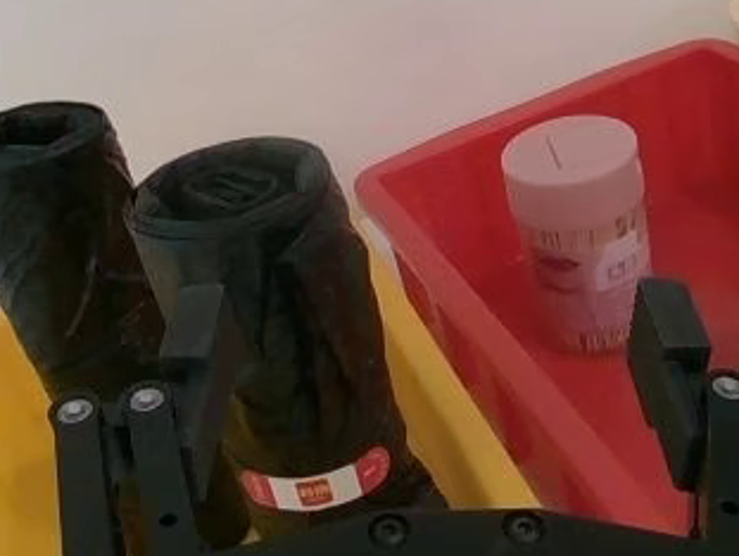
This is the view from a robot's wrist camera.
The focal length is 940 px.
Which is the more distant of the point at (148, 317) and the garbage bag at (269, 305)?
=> the point at (148, 317)
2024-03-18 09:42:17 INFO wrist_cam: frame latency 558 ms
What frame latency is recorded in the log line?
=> 558 ms
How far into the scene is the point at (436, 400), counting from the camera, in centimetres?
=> 27.3 cm
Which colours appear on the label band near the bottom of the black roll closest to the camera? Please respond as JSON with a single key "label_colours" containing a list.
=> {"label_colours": ["red", "white"]}
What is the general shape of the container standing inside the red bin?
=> Cylindrical
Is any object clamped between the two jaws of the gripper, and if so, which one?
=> No, nothing is clamped between them
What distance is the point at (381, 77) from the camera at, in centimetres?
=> 47.9 cm
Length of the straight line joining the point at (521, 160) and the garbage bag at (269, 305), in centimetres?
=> 18.8 cm
